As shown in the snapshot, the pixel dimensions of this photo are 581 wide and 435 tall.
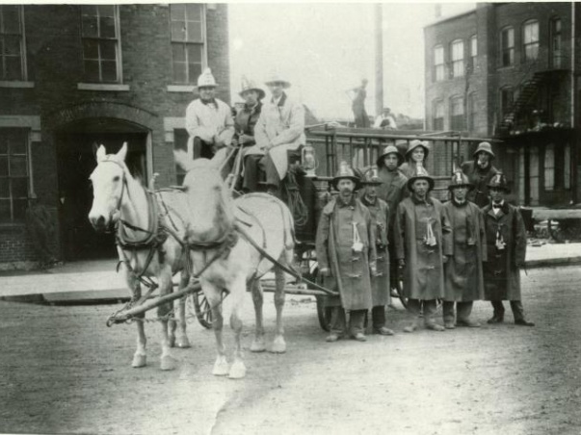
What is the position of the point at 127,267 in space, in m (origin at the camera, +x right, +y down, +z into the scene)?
(-1.73, 0.53, 6.26)

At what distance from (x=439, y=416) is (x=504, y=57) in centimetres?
2687

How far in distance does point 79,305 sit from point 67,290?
0.61m

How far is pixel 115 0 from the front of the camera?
6665 millimetres

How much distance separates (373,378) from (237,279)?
1.64m

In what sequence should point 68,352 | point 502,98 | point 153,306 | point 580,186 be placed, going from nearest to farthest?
point 153,306, point 68,352, point 580,186, point 502,98

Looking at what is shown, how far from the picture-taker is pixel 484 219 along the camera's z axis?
833 centimetres

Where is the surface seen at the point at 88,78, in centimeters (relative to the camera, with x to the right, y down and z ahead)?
(-371, -255, 1083)

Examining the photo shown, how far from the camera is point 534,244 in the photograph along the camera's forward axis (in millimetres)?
19302

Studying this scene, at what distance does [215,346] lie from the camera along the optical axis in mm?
7193

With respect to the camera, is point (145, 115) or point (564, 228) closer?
point (145, 115)

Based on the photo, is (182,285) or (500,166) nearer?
(182,285)

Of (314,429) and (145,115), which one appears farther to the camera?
(145,115)

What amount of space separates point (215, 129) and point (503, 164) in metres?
24.0

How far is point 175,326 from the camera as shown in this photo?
7361mm

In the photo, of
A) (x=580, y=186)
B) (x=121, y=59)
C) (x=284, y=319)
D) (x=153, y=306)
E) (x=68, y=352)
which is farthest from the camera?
(x=580, y=186)

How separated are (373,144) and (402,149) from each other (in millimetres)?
562

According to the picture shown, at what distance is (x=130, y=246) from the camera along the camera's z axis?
6.08 meters

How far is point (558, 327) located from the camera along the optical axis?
7.97 metres

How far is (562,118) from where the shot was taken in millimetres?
26631

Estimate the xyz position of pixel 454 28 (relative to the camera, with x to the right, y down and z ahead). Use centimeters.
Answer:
(840, -971, 3069)

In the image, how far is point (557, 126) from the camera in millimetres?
25064

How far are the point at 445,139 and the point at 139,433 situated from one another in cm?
649
